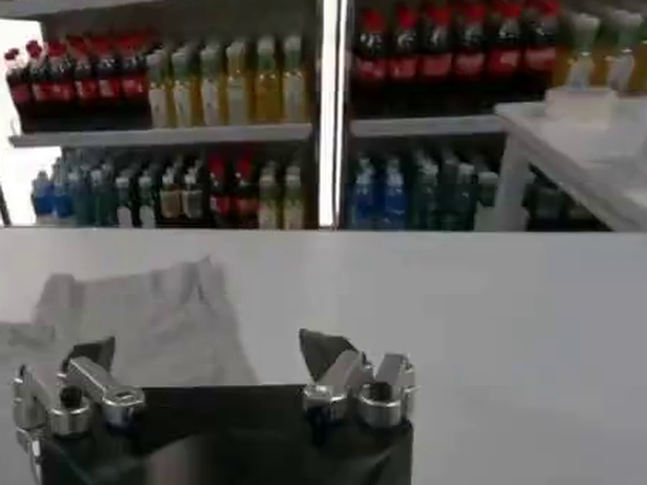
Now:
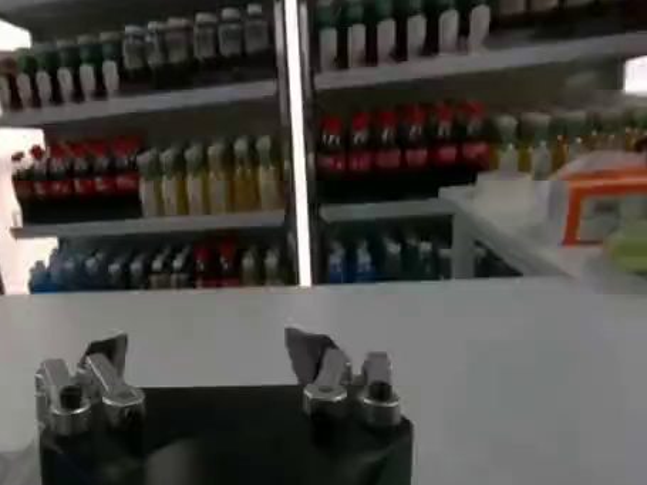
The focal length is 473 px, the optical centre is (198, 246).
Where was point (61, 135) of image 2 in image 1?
[61, 29]
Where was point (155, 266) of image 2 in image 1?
[166, 181]
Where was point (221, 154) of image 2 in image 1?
[242, 55]
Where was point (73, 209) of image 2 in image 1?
[76, 116]
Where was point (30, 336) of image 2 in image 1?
[25, 285]
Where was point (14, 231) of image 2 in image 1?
[13, 140]
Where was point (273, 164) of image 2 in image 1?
[301, 69]
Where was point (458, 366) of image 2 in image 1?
[552, 357]
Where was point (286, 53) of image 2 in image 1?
out of view
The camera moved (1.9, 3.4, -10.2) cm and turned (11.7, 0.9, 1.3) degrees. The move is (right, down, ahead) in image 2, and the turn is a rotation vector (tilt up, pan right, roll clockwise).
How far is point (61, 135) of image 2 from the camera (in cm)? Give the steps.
In image 1: (61, 29)
Lens distortion: small
Without the rotation = (61, 29) rotated by (-11.7, -0.9, -1.3) degrees = (59, 140)
Shift in y = 140 - 135 = 5 px, too small to triangulate
Estimated depth ≈ 177.8 cm
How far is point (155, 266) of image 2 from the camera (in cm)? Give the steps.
In image 1: (166, 181)
Lens distortion: small
Without the rotation = (166, 181) rotated by (-11.7, -0.9, -1.3) degrees = (158, 279)
Shift in y = 279 - 266 = 13 px
Pixels from centre = 279 - 246 = 33 px
Depth = (focal length · move down - pixels from centre · move ahead) / shift = (473 · 3.4 - 33 · (-10.2)) / 13 = (1608.2 - (-336.6)) / 13 = 1944.8 / 13 = 149.6 cm
